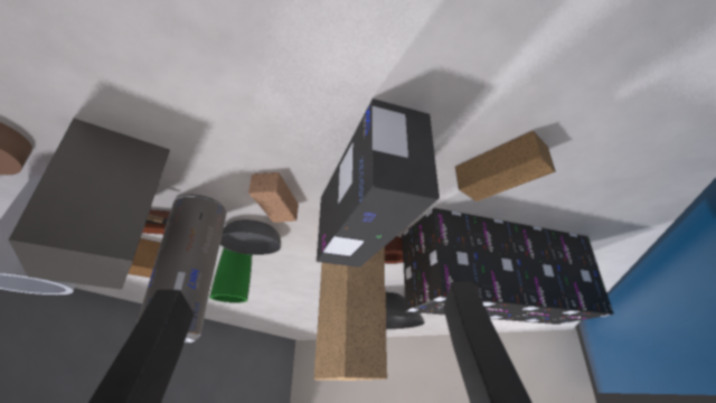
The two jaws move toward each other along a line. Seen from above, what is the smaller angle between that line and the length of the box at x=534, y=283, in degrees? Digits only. 18
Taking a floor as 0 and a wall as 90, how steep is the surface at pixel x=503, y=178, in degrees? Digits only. 2
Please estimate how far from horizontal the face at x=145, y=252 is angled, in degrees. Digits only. 90
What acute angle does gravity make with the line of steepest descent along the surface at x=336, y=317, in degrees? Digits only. 0
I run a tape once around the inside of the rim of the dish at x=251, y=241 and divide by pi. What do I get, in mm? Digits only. 72
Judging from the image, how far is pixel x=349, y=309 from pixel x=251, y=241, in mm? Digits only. 172
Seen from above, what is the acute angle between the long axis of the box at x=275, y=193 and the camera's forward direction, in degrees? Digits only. 8
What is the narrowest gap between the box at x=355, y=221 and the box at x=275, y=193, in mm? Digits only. 26
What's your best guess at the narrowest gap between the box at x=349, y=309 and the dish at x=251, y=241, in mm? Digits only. 58
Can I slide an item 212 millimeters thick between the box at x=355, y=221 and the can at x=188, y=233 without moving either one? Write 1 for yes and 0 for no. 0
